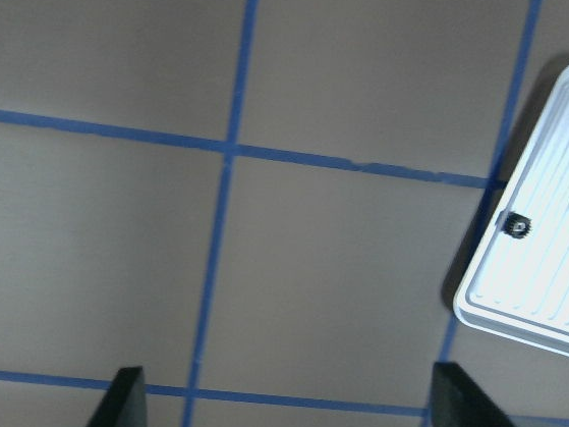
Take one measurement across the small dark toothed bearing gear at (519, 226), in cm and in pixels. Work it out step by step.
Real size: about 2.4 cm
Edges: (505, 220), (528, 231)
Apparent size = sqrt((528 - 505)^2 + (231 - 220)^2) = 25 px
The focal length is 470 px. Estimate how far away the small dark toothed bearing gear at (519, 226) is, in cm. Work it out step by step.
Depth = focal length * real size / apparent size = 470 * 2.4 / 25 = 45.1 cm
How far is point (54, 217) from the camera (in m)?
0.414
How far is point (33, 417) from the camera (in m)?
0.459
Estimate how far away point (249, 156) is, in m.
0.412
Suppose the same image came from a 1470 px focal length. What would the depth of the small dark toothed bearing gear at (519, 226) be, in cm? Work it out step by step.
Depth = focal length * real size / apparent size = 1470 * 2.4 / 25 = 141.1 cm
